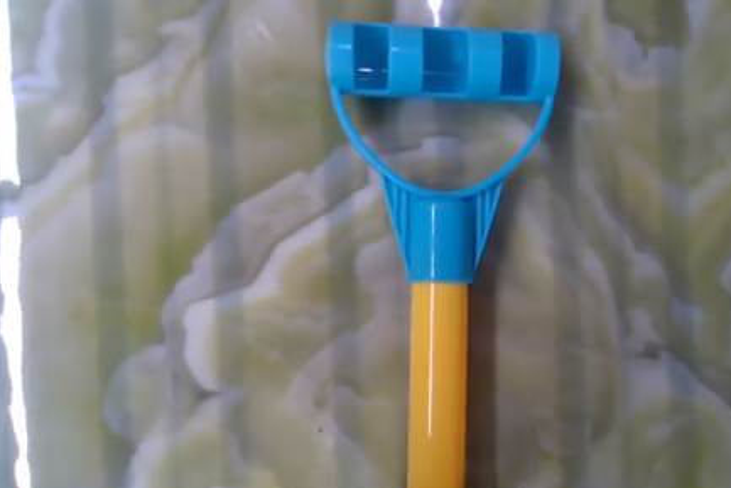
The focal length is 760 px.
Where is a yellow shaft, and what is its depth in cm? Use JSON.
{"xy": [436, 387], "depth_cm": 22.0}
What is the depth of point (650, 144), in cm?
27.4
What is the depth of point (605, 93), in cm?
27.3
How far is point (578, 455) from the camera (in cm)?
27.3
